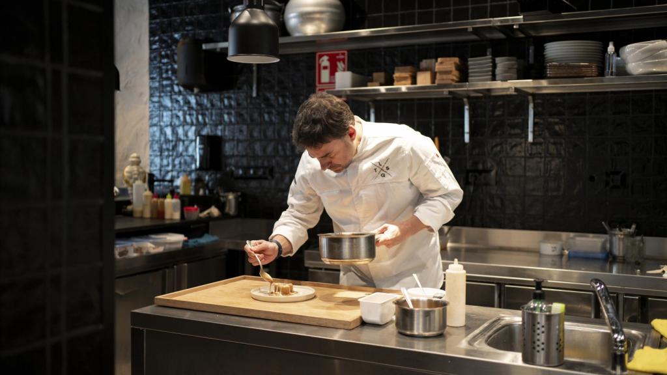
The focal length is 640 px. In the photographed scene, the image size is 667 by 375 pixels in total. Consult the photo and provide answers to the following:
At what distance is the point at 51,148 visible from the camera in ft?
3.28

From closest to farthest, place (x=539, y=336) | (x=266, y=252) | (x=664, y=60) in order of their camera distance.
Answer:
(x=539, y=336), (x=266, y=252), (x=664, y=60)

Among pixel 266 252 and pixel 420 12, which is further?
pixel 420 12

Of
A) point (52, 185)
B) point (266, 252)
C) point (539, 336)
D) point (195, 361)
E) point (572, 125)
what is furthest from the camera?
point (572, 125)

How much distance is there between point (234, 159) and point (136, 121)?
104 cm

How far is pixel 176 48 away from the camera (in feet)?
17.9

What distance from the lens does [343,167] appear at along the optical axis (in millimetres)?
2701

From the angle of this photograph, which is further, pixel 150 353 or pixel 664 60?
pixel 664 60

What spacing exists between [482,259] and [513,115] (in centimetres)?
105

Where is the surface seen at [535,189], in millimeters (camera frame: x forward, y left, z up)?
(4203, -1326, -11)

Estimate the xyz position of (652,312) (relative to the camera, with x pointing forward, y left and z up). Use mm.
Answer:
(3268, -1634, -641)

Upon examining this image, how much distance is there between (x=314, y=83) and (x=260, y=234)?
1.26 m

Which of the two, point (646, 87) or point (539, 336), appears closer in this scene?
point (539, 336)

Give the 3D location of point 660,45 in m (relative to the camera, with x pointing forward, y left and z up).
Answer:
(3.46, -1.77, 0.77)

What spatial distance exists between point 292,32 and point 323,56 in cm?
37

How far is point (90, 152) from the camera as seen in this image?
3.50 ft

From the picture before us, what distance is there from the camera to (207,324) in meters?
2.13

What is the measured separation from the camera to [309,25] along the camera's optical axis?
4.48 meters

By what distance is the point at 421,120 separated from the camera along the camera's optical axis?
4.52 m

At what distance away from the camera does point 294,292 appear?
7.89ft

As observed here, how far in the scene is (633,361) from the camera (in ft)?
5.40

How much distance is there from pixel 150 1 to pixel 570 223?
3912mm

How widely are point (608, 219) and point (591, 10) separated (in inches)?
51.6
